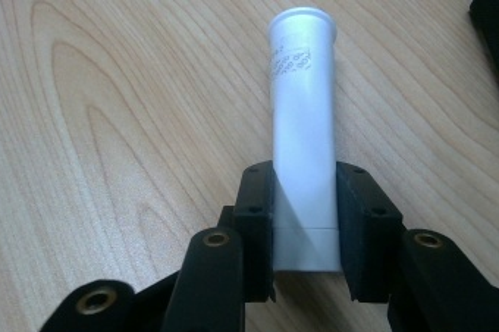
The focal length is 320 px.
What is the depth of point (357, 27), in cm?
14.2
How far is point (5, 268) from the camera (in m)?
0.105
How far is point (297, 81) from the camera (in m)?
0.094
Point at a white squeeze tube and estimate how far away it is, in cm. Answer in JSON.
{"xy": [300, 157], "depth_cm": 9.4}
